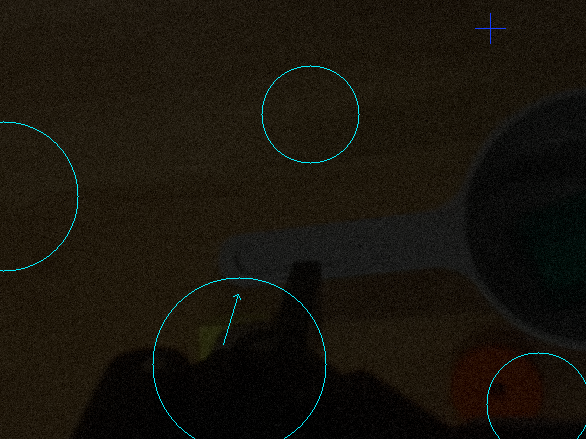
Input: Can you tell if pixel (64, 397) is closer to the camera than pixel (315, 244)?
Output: no
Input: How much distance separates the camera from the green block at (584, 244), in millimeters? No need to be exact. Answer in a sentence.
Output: The green block at (584, 244) lies at roughly 207 millimeters from the camera.
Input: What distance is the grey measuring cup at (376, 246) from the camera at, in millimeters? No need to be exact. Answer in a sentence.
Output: Relative to the camera, the grey measuring cup at (376, 246) sits at a depth of 206 millimeters.
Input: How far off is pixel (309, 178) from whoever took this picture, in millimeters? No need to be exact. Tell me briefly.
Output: Pixel (309, 178) appears at a camera distance of 270 millimeters.
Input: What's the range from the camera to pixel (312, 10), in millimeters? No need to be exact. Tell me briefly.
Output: The distance between the lens and pixel (312, 10) is 267 millimeters.
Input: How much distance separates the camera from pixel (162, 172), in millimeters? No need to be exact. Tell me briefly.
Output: Along the camera's viewing axis, pixel (162, 172) is 286 millimeters out.
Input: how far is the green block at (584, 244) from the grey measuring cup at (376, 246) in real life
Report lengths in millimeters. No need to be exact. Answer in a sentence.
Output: The Euclidean distance from the grey measuring cup at (376, 246) to the green block at (584, 244) measures 75 millimeters.
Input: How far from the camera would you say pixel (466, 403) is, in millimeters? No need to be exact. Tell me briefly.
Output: Pixel (466, 403) sits 248 millimeters from the camera.
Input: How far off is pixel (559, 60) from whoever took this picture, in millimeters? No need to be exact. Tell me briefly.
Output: The range from the camera to pixel (559, 60) is 244 millimeters.
